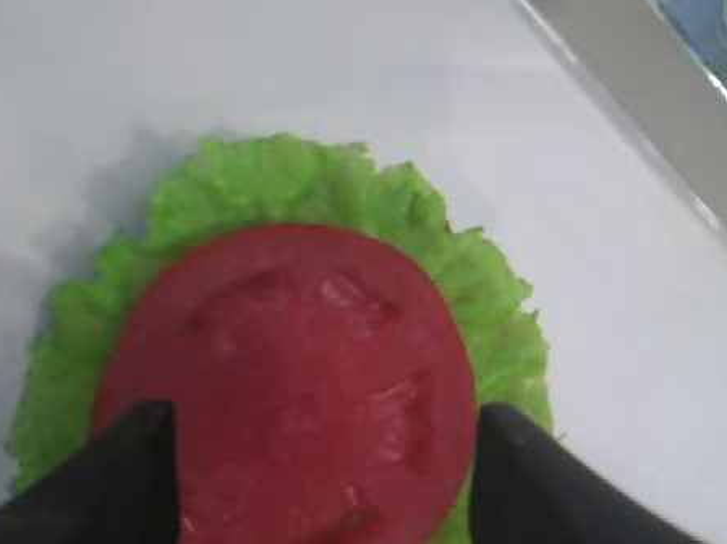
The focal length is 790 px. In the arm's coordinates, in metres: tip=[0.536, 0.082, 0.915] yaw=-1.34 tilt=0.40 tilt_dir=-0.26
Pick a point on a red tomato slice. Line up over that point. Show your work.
Red tomato slice: pixel (306, 352)
Spot straight below the gripper: (290, 418)
Gap right in the picture ≈ 0.004 m
Gap up in the picture ≈ 0.013 m
Picture right, in the arm's axes = (cos(yaw), sin(yaw)) = (cos(-1.34), sin(-1.34)) = (0.229, -0.973)
Picture up, in the arm's axes = (-sin(yaw), cos(yaw)) = (0.973, 0.229)
Move = gap right × picture right + gap up × picture up = 0.004 × (0.229, -0.973) + 0.013 × (0.973, 0.229) = (0.014, -0.001) m
New position = tip + move = (0.536, 0.082) + (0.014, -0.001) = (0.550, 0.081) m
Distance to move = √(0.014² + (-0.001)²) = 0.014 m
Lined up before moving (within 0.02 m)? 0.014 < 0.02, so yes
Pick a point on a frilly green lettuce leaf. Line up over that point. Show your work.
Frilly green lettuce leaf: pixel (232, 187)
Spot straight below the gripper: (290, 418)
Gap right in the picture ≈ -0.011 m
Gap up in the picture ≈ 0.048 m
Picture right, in the arm's axes = (cos(yaw), sin(yaw)) = (cos(-1.34), sin(-1.34)) = (0.229, -0.973)
Picture up, in the arm's axes = (-sin(yaw), cos(yaw)) = (0.973, 0.229)
Move = gap right × picture right + gap up × picture up = -0.011 × (0.229, -0.973) + 0.048 × (0.973, 0.229) = (0.044, 0.022) m
New position = tip + move = (0.536, 0.082) + (0.044, 0.022) = (0.580, 0.104) m
Distance to move = √(0.044² + 0.022²) = 0.049 m
Lined up before moving (within 0.02 m)? 0.049 ≥ 0.02, so no
